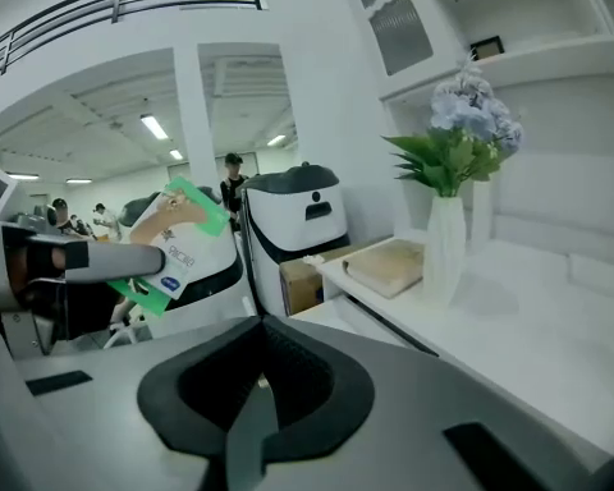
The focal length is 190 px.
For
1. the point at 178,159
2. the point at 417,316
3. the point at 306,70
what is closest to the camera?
the point at 417,316

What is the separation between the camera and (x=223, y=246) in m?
0.851

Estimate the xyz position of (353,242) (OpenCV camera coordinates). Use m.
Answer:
(0.321, -0.019, 1.344)

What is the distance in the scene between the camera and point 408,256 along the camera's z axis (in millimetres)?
487

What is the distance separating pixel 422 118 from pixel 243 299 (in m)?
0.944

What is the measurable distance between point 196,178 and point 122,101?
198.0 centimetres

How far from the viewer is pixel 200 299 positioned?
76.9cm

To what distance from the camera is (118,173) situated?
8.716ft

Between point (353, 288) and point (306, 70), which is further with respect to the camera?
point (306, 70)

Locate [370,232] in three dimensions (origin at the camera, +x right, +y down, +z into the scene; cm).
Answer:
(39.0, -7.7, 119.0)

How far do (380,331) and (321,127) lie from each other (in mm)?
1328

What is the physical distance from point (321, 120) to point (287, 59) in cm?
80.1

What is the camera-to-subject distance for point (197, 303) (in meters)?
0.766

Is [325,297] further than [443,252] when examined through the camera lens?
Yes

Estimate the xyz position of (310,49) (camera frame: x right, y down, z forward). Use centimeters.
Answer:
(9.3, -140.6, 100.1)

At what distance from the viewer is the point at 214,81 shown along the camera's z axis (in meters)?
1.668

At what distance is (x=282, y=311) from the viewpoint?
1.057 m

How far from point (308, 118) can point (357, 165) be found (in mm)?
640

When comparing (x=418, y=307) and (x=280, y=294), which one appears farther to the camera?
(x=280, y=294)

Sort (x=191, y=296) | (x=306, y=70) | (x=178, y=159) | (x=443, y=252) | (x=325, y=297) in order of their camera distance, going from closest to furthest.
1. (x=443, y=252)
2. (x=325, y=297)
3. (x=191, y=296)
4. (x=306, y=70)
5. (x=178, y=159)

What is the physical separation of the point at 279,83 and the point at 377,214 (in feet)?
9.086

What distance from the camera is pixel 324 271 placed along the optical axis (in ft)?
1.882

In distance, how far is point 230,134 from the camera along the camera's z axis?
3.256 metres
